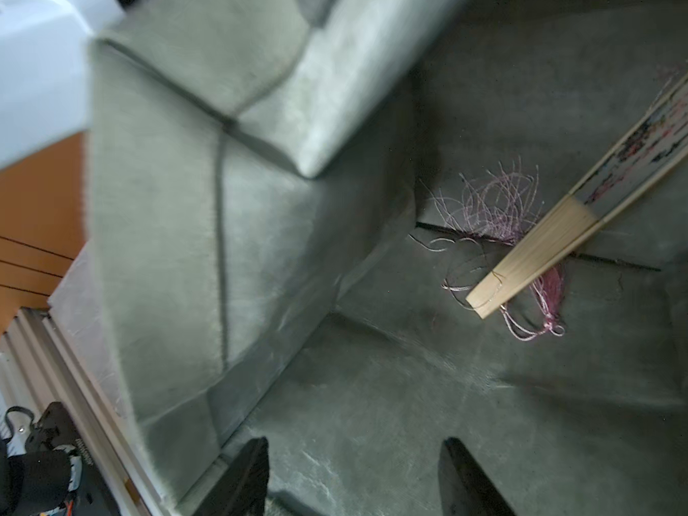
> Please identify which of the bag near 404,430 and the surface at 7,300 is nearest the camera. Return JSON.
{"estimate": "bag near 404,430"}
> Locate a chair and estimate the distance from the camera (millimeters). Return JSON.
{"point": null, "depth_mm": null}
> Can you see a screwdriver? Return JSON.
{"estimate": false}
